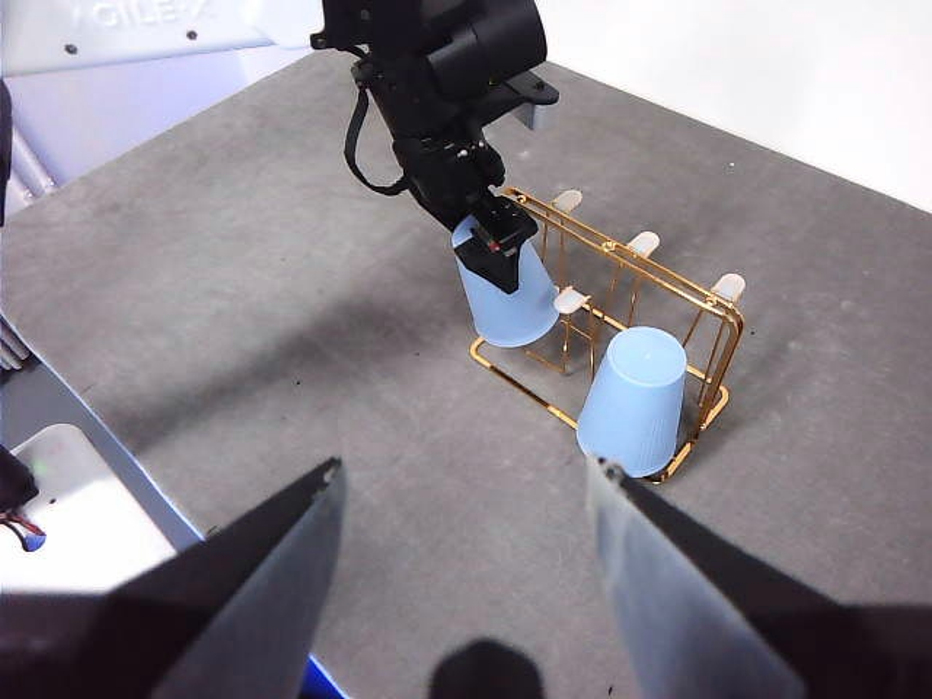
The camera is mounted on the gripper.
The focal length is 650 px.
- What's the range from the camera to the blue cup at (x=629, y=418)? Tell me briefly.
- Roughly 48.4 cm.
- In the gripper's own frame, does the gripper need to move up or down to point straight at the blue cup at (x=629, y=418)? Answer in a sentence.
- Move down.
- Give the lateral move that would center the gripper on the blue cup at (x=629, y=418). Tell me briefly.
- Approximately 11.3 cm right.
